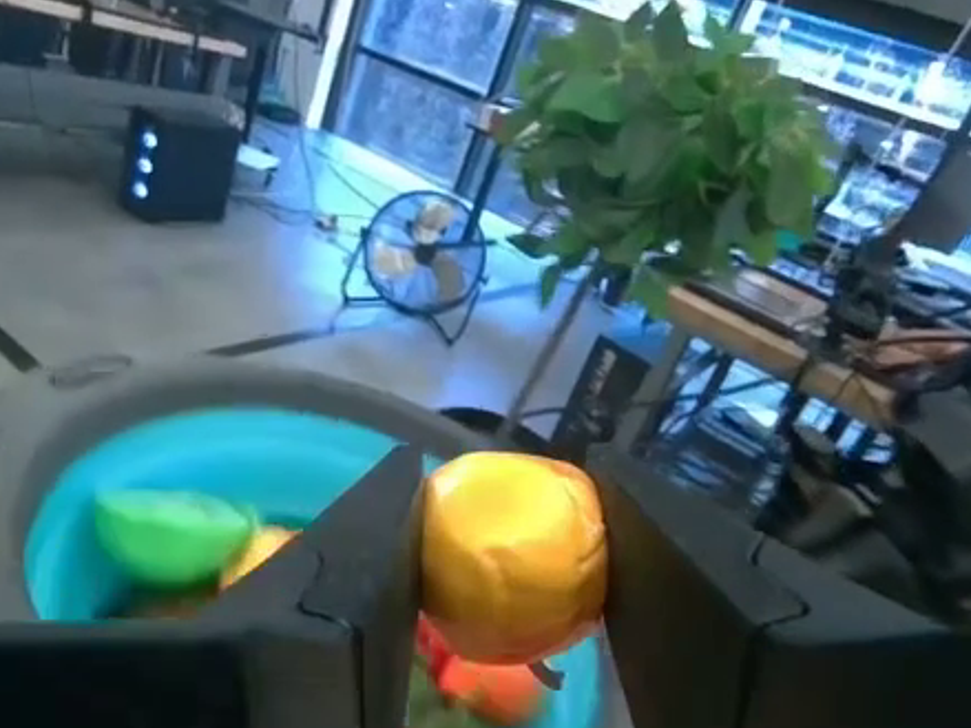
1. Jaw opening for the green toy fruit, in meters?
0.032 m
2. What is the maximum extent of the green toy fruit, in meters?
0.046 m
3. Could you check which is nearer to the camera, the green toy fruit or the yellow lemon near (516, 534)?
the yellow lemon
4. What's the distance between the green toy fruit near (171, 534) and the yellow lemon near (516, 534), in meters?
0.176 m
